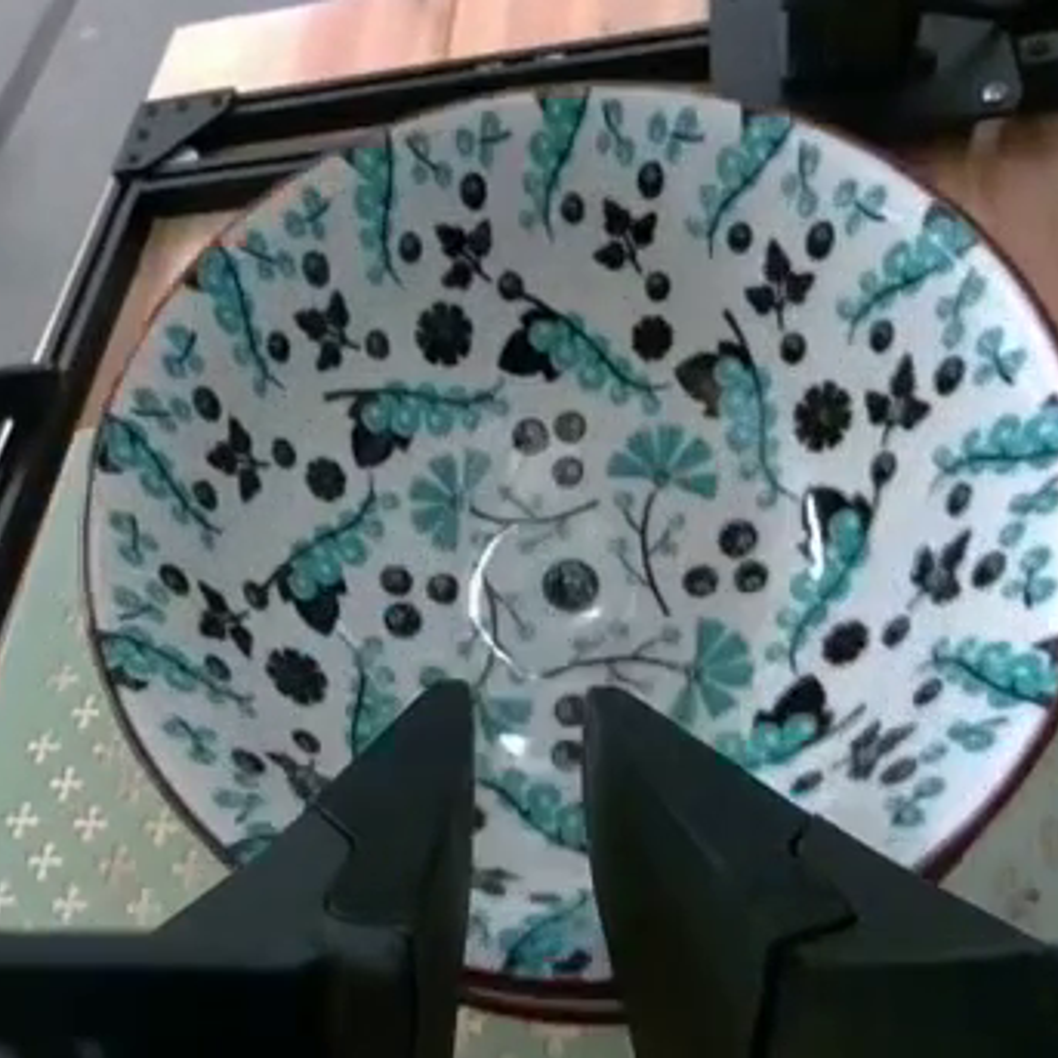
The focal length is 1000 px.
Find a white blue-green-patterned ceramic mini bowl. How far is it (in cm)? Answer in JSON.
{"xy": [599, 405], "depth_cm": 16.6}
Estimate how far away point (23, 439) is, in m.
0.455
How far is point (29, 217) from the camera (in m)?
1.812
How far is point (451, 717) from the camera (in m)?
0.095
